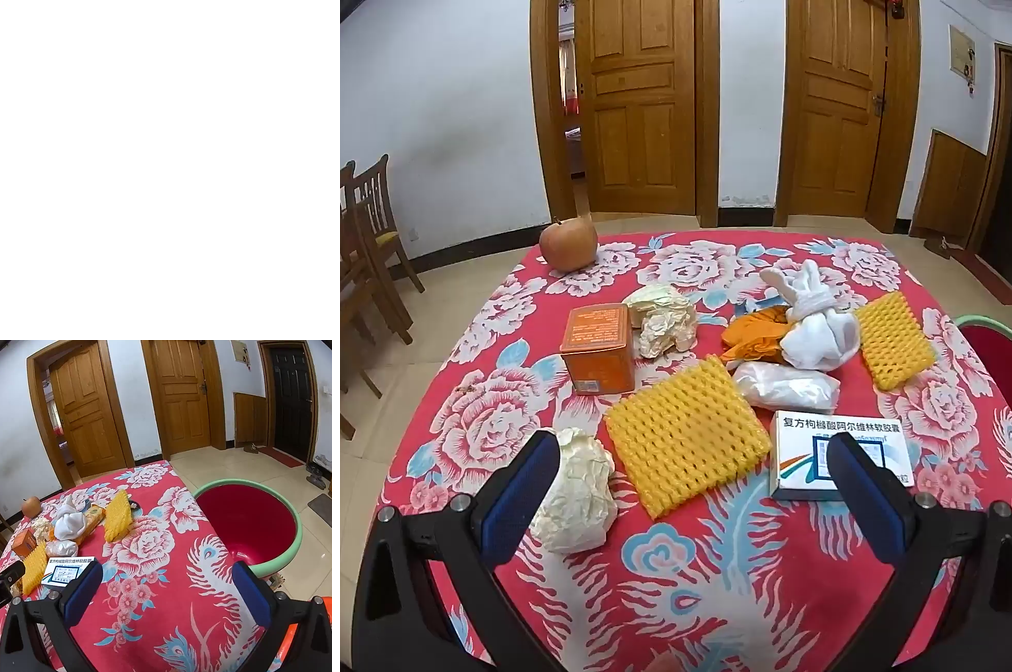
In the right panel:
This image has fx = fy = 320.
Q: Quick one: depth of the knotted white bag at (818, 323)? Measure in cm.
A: 18.6 centimetres.
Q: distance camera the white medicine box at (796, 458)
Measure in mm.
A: 152 millimetres.
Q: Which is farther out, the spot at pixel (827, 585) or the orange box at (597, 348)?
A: The orange box at (597, 348).
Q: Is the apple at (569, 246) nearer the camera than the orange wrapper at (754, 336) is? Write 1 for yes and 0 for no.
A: 0
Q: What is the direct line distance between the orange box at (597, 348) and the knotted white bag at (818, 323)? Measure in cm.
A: 14.1 centimetres.
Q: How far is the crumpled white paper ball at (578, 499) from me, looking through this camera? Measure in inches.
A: 4.9 inches.
